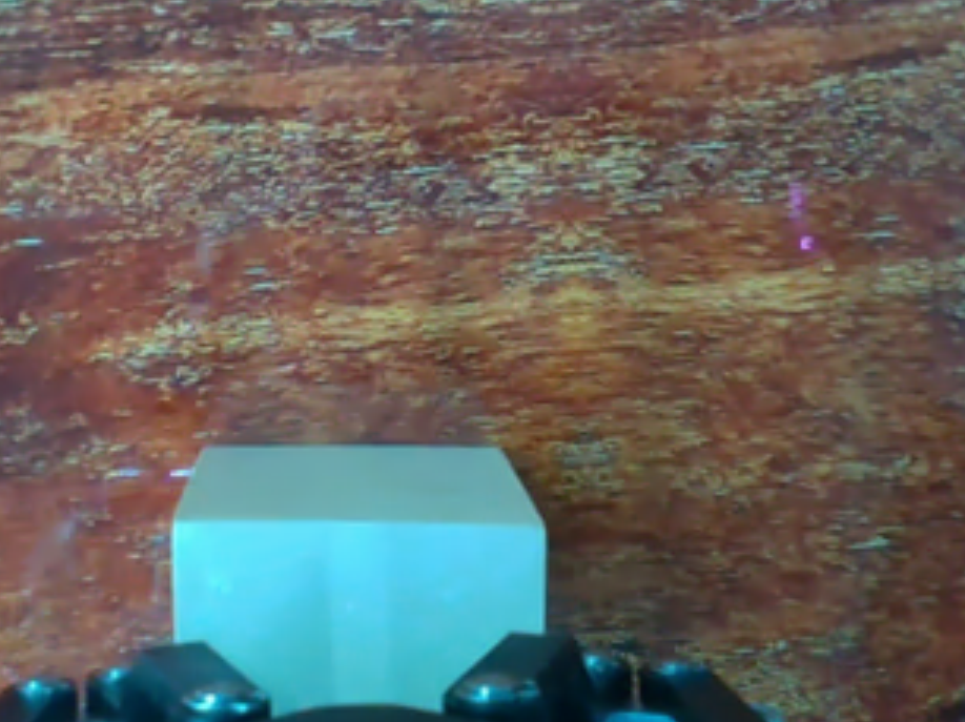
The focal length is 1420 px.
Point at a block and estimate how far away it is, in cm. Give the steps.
Position in the image: (361, 553)
Edges: (175, 580), (543, 580)
Apparent span = 543 − 175 = 368 px
True span ≈ 4.7 cm
Depth = focal length × true span ÷ apparent span = 1420 × 4.7 ÷ 368 = 18.1 cm
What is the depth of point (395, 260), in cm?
27.7
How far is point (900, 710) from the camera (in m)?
0.288
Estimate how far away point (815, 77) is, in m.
0.277
